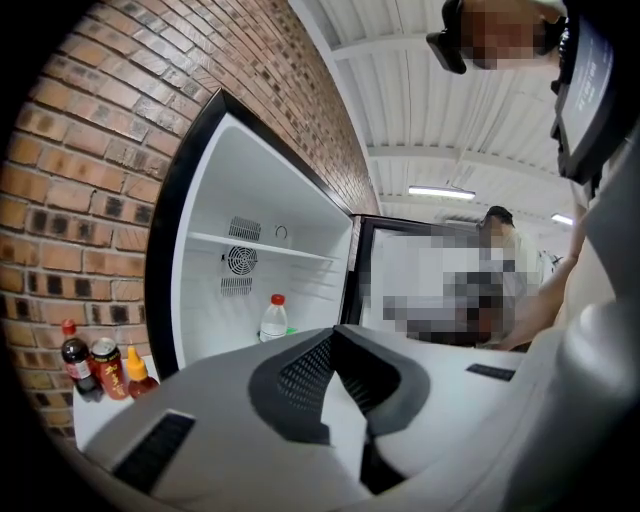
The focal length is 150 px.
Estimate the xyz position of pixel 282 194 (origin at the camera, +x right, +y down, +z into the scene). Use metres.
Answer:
(-0.095, -0.113, 0.282)

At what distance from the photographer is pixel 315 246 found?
45.2 cm

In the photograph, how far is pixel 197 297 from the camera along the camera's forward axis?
252 mm

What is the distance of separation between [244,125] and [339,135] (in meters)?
1.26

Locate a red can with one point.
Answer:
[107, 368]

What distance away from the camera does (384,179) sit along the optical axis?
2762 mm

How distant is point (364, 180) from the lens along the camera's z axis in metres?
1.94

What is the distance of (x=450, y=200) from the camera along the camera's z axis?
9.084ft

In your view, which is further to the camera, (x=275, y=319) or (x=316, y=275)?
(x=316, y=275)

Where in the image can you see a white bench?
(99, 415)

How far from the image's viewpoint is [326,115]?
2.771ft

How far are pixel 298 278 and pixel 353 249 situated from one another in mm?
195

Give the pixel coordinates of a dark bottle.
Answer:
(72, 361)

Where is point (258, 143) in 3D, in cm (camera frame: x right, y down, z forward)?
(-8.3, -12.5, 14.4)

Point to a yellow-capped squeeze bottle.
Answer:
(137, 374)

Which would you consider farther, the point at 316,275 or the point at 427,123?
the point at 427,123

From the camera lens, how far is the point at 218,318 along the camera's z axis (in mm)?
298

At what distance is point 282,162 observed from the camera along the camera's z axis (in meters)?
0.18

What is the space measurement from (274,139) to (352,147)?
1.54 metres

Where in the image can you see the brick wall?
[89, 171]

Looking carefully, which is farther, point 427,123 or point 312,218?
point 427,123

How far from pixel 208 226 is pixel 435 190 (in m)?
3.23
